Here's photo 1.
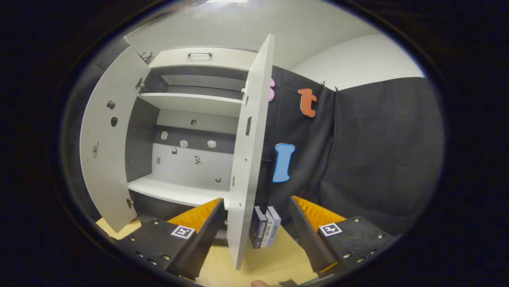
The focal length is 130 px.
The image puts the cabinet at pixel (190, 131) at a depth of 61.2 cm.
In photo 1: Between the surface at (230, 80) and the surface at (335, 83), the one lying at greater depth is the surface at (335, 83).
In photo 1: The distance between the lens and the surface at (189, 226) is 7.6 cm.
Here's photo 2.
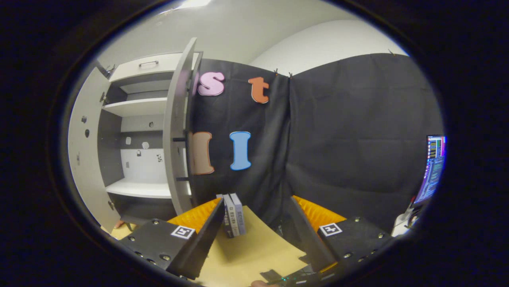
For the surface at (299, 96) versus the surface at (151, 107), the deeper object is the surface at (299, 96).
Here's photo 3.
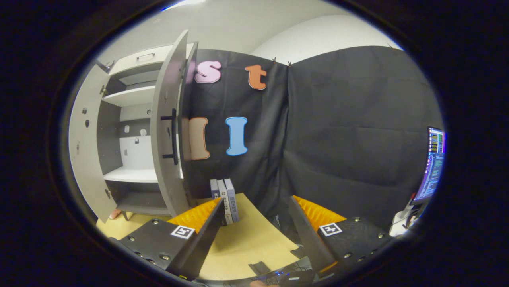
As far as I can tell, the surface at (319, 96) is 79.2 cm from the camera.
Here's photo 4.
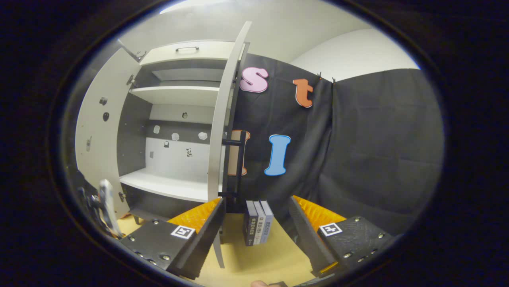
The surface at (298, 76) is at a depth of 85.2 cm.
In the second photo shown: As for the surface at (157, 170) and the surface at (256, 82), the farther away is the surface at (256, 82).
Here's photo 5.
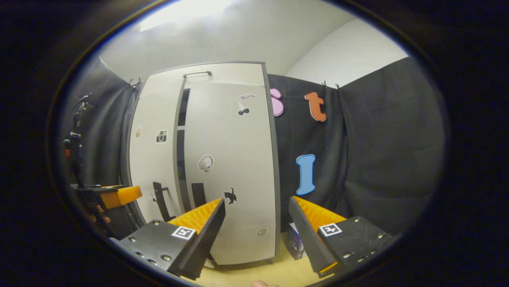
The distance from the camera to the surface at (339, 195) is 83.3 cm.
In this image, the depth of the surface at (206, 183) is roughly 33.4 cm.
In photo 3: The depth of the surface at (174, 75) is 28.5 cm.
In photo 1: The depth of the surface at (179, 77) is 45.6 cm.
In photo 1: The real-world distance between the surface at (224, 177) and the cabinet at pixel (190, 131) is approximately 33.6 cm.
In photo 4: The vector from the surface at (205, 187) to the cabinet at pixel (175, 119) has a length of 43.4 cm.
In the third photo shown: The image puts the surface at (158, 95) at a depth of 19.4 cm.
